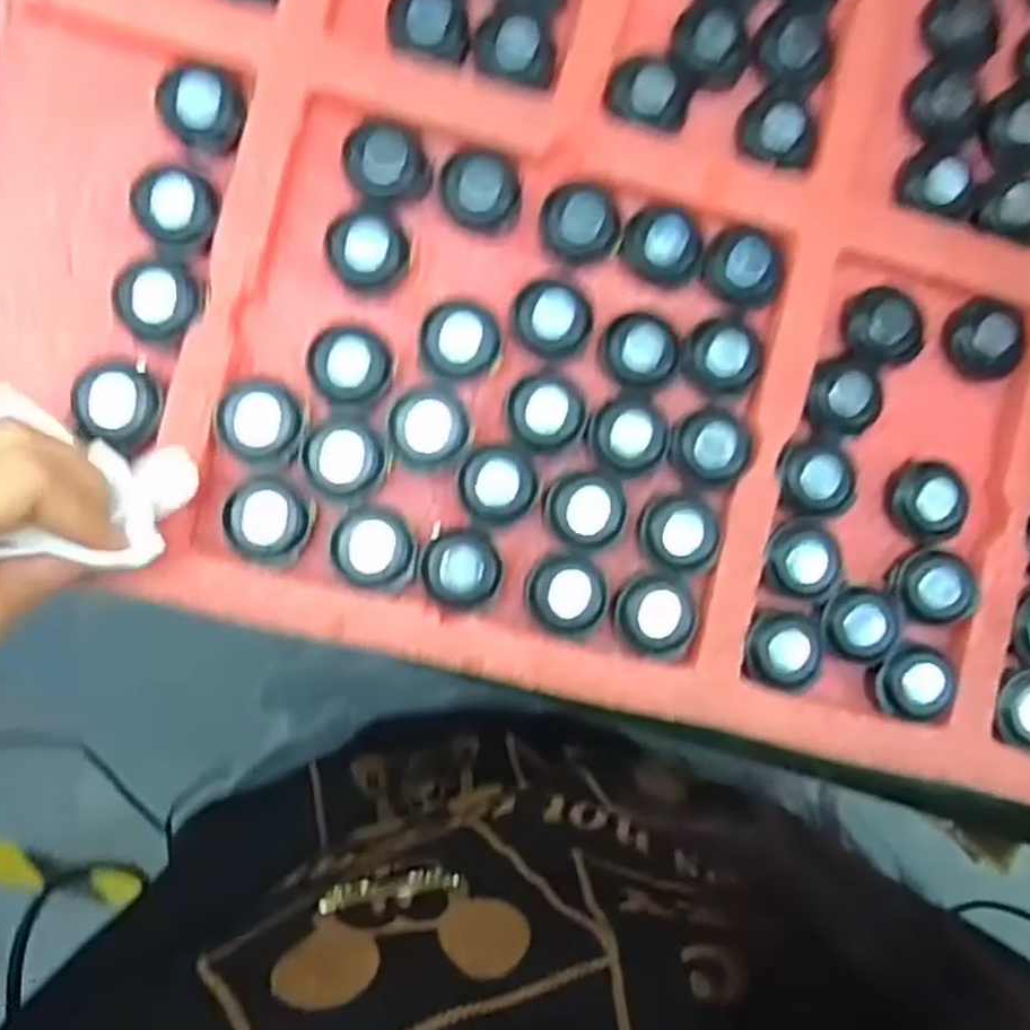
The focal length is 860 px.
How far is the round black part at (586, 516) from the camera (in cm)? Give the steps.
Edge pixels: (546, 511), (627, 511)
Physical span: about 2.8 cm
Span in the image = 627 - 546 = 81 px
Depth = focal length * physical span / span in the image = 860 * 2.8 / 81 = 29.7 cm
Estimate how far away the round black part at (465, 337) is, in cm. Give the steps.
Edge pixels: (420, 341), (501, 341)
Physical span: about 2.8 cm
Span in the image = 501 - 420 = 81 px
Depth = focal length * physical span / span in the image = 860 * 2.8 / 81 = 29.7 cm
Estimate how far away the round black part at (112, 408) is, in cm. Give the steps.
Edge pixels: (121, 360), (121, 454)
Physical span: about 3.1 cm
Span in the image = 454 - 360 = 94 px
Depth = focal length * physical span / span in the image = 860 * 3.1 / 94 = 28.4 cm
